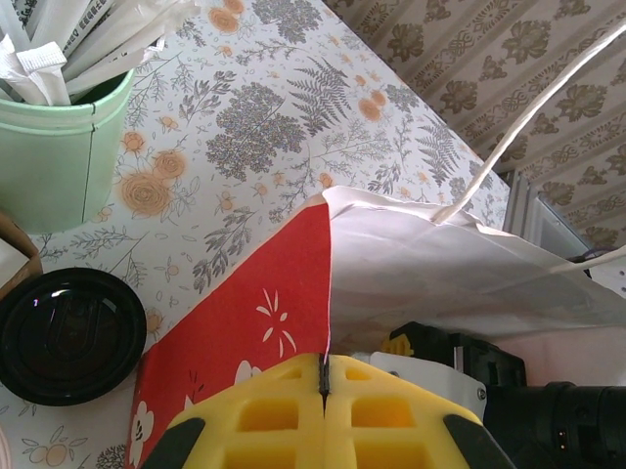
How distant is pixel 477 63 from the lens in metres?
0.660

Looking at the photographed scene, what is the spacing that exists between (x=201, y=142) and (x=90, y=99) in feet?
0.634

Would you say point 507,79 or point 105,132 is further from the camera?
point 507,79

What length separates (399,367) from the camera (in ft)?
0.604

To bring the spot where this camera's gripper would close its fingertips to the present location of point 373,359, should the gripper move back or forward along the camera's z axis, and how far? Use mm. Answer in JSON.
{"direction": "forward", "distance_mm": 87}

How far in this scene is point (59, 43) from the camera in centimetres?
18.6

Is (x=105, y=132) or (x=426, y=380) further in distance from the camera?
(x=105, y=132)

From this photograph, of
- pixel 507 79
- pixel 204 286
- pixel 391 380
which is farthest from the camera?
pixel 507 79

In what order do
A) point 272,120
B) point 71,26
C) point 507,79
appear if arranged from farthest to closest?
point 507,79, point 272,120, point 71,26

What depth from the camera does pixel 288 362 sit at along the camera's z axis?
0.279ft

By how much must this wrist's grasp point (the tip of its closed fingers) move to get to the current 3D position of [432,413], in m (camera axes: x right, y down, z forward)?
(0.018, -0.004, -0.030)

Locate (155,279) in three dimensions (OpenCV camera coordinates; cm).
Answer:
(-14.0, 3.9, 33.0)

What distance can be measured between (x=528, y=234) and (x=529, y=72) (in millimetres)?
279

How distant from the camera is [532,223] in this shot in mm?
710

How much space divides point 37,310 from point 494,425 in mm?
288

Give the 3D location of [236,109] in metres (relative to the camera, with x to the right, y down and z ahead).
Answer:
(-0.095, -0.148, 0.449)

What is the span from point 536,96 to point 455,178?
0.686 ft

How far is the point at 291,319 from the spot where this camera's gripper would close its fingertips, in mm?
18

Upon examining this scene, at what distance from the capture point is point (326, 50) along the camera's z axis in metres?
0.585

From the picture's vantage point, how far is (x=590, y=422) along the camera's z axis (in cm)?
15.3

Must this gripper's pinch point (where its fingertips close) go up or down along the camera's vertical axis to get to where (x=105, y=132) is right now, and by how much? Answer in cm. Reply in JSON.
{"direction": "up", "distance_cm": 9.6}

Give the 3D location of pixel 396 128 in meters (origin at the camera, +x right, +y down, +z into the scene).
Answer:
(0.127, -0.169, 0.602)

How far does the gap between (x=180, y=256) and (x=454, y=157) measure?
0.502 meters

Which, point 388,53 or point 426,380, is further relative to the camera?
point 388,53

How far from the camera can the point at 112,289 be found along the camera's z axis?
0.278 m

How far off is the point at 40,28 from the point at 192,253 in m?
0.210

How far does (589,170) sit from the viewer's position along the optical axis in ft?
2.293
